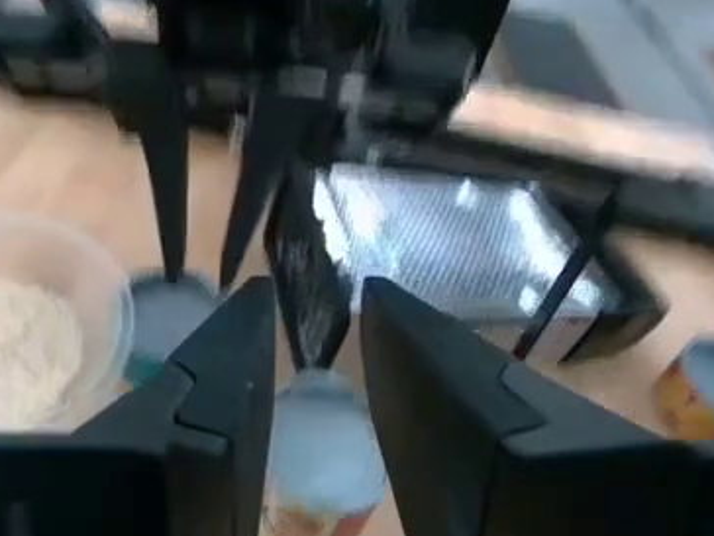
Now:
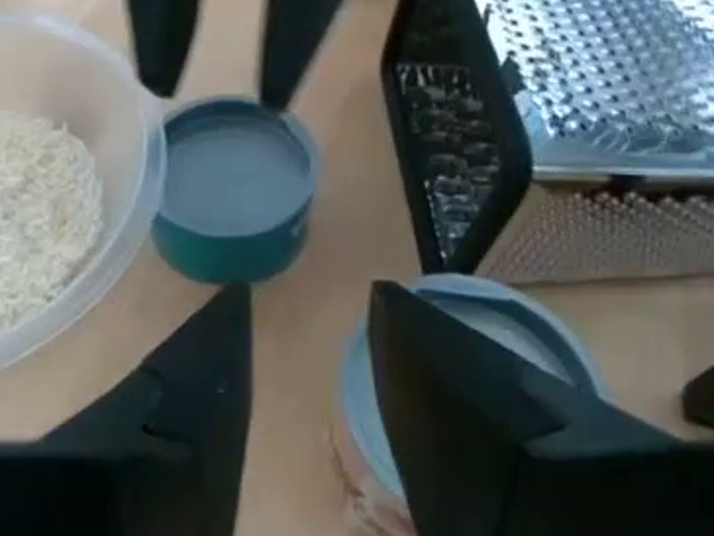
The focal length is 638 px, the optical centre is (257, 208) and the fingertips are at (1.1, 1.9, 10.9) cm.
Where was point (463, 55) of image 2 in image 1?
[306, 232]
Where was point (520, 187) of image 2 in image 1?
[347, 319]
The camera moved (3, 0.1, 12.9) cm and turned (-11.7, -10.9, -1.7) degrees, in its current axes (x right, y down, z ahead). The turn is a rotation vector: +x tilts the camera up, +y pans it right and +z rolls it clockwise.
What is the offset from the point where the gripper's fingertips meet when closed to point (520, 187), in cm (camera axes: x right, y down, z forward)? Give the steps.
Same point in image 1: (347, 319)
Lens distortion: small
With the camera's turn undone = (347, 319) rotated by (11.7, 10.9, 1.7) degrees = (472, 194)
Shift in x = 472 - 520 = -48 px
Pixels from centre = 472 - 257 = 215 px
Depth = (focal length × move right - pixels from centre × move ahead) / shift = (638 × 3 - 215 × 12.9) / (-48) = (1914 - 2773.5) / (-48) = -859.5 / (-48) = 17.9 cm
Right of the camera = (x - centre x) × depth / focal length = (520 - 257) × 17.9 / 638 = 7.4 cm
Down from the camera = (y - centre y) × depth / focal length = (187 - 208) × 17.9 / 638 = -0.6 cm
Offset = (right, down, depth) - fingertips = (7.4, -0.6, 17.9) - (1.1, 1.9, 10.9) = (6.3, -2.5, 7.0) cm
Would closing now pinch that exact spot? no
